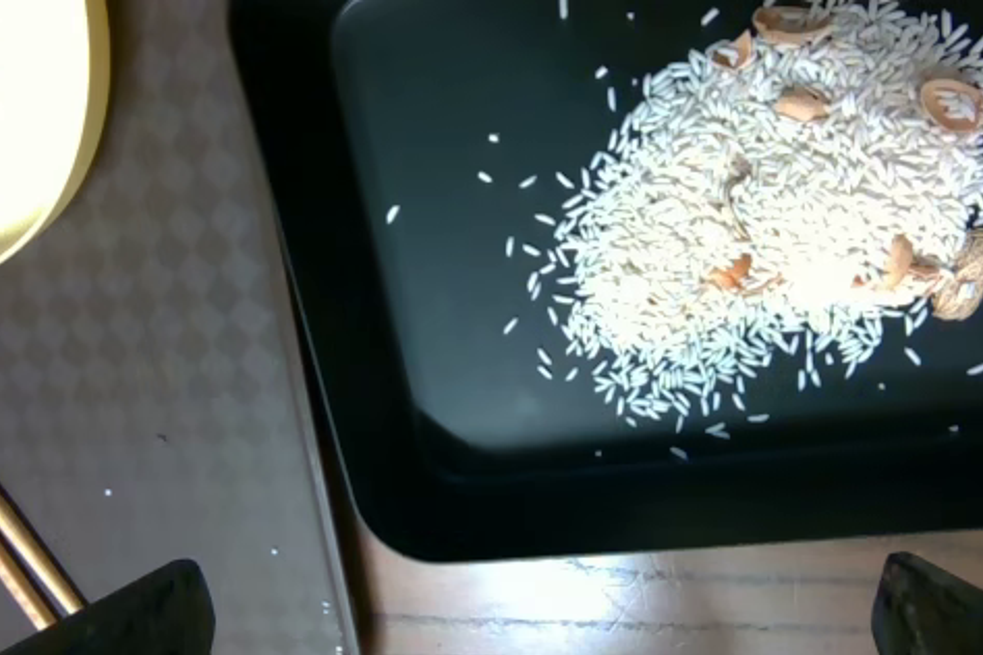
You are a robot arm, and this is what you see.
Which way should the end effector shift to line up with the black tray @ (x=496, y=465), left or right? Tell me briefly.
Left.
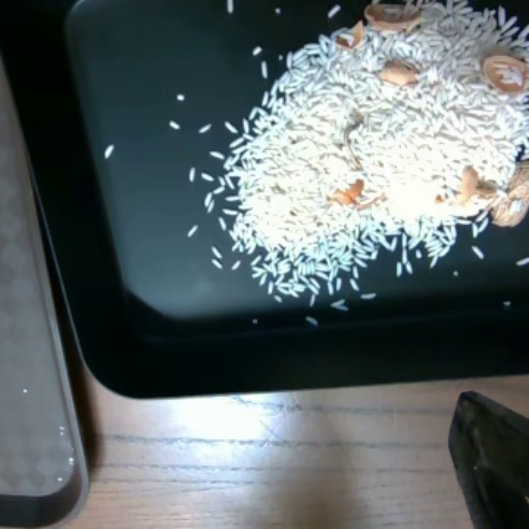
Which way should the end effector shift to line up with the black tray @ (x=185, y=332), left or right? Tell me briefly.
Left.
